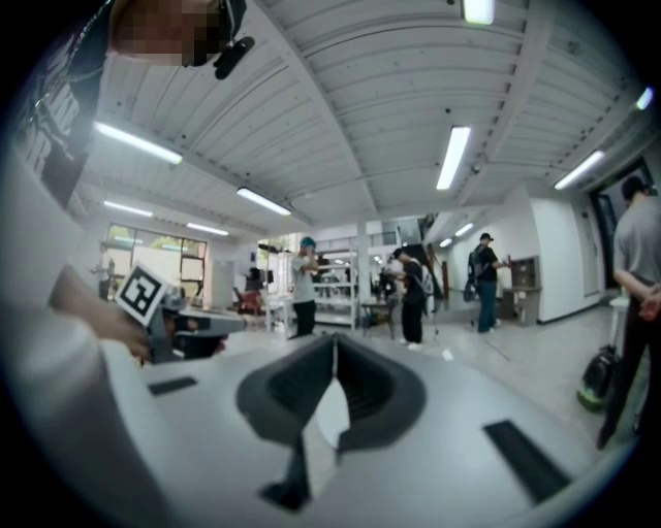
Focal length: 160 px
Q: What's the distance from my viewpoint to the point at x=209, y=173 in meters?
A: about 1.79 metres
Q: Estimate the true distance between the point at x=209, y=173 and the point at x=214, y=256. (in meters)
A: about 4.13 metres
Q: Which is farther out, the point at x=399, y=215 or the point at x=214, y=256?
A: the point at x=214, y=256
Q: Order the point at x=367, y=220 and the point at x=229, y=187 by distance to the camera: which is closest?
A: the point at x=229, y=187
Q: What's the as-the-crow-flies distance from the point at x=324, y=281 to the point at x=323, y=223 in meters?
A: about 1.74 metres
